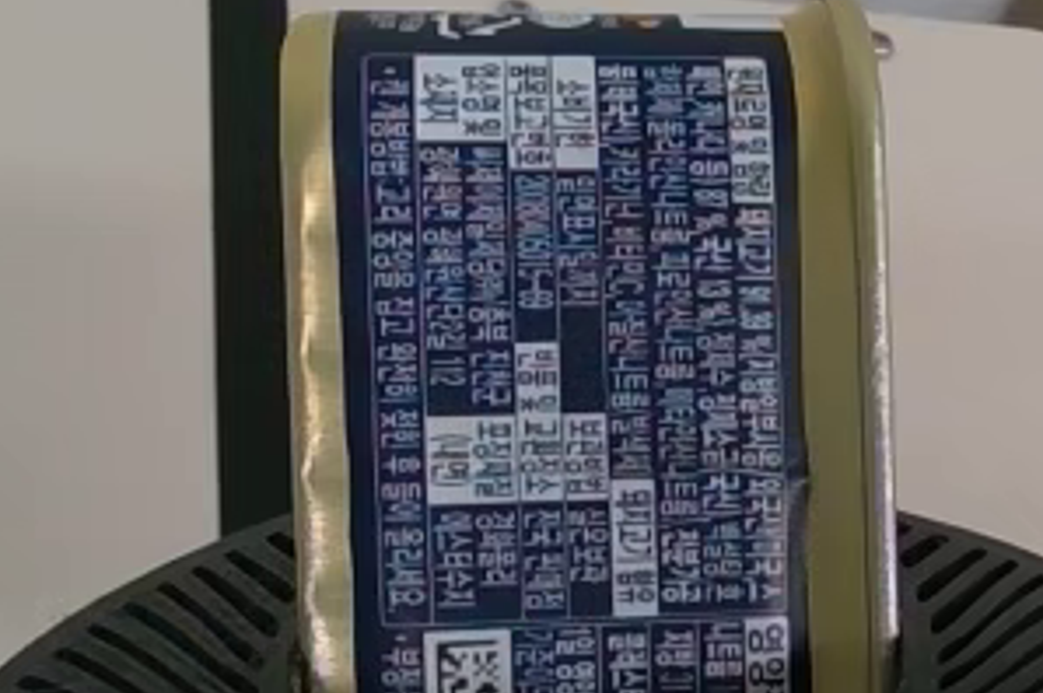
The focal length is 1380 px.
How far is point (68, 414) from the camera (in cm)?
35.3
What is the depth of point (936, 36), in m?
0.530
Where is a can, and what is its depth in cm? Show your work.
Pixel: (593, 425)
Endpoints: (298, 525), (890, 504)
Size in pixels = √((890 - 298)² + (525 - 504)²) = 592 px
Physical size ≈ 4.5 cm
Depth = focal length × physical size / size in pixels = 1380 × 4.5 / 592 = 10.5 cm
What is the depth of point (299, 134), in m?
0.102
